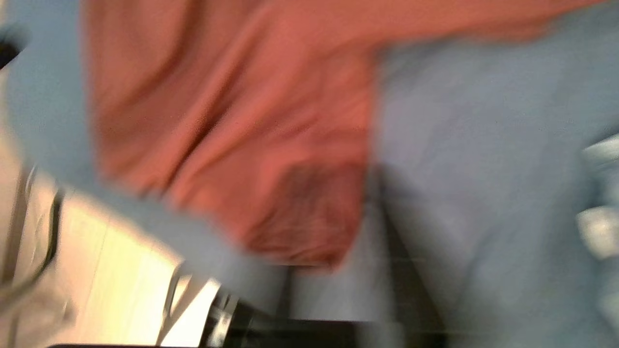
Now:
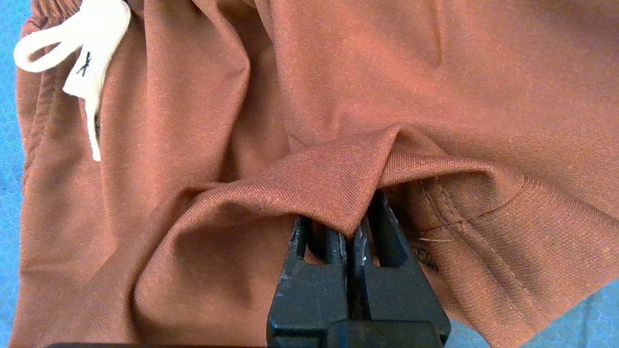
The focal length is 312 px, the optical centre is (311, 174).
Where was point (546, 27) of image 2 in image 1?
out of view
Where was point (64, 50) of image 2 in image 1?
out of view
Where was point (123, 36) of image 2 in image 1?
out of view
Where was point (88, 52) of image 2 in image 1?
out of view
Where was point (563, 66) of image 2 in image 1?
out of view
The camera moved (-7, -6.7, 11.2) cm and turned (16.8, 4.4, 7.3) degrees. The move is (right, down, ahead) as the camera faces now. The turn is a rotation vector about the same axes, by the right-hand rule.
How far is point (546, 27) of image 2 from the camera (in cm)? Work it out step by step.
In image 1: out of view, so can't triangulate
Estimated depth ≈ 12.2 cm
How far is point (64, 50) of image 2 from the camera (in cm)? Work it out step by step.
In image 1: out of view, so can't triangulate
Estimated depth ≈ 15.6 cm
